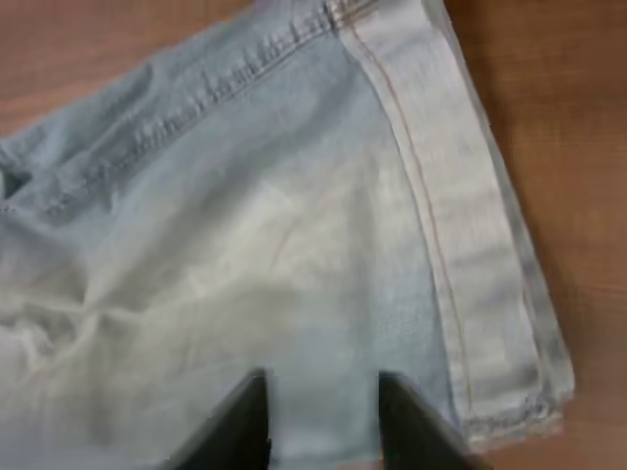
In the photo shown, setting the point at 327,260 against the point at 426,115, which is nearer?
the point at 426,115

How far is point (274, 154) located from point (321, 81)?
0.041m

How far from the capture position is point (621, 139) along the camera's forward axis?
0.158 meters

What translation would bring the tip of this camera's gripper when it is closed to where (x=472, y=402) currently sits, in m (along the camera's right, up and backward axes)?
(0.063, -0.037, -0.082)

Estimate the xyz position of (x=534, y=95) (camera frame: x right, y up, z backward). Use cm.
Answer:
(9.0, 5.7, -16.7)

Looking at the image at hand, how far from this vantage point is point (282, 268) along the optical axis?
20.9 cm

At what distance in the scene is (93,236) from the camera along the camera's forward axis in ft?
0.813

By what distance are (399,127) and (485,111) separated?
36 millimetres

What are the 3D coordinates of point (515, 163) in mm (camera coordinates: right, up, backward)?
(84, 30, -172)

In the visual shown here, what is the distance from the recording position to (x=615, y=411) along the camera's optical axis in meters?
0.166

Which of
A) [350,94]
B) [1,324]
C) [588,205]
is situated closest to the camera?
[588,205]

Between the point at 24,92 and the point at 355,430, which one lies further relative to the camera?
the point at 24,92

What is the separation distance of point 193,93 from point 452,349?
176 millimetres

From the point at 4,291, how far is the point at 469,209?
28.2 cm

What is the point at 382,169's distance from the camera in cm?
18.8

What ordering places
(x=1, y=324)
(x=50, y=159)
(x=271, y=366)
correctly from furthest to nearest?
(x=1, y=324) → (x=50, y=159) → (x=271, y=366)

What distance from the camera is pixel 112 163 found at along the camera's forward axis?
0.240m

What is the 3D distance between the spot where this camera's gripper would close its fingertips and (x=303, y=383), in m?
0.121

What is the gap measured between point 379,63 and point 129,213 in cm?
15.3

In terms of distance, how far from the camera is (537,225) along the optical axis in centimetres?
17.1

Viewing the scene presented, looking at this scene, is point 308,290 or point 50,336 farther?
point 50,336

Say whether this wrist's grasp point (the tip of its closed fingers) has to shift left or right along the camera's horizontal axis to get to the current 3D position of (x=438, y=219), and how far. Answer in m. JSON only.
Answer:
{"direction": "right", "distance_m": 0.050}

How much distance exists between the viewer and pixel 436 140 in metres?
0.180

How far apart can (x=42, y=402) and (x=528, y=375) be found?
0.912 feet

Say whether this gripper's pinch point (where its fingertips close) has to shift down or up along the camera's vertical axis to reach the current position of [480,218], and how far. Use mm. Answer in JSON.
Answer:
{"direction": "up", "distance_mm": 41}

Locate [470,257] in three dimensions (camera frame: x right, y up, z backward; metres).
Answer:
(0.067, -0.010, -0.177)

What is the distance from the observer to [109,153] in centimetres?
24.0
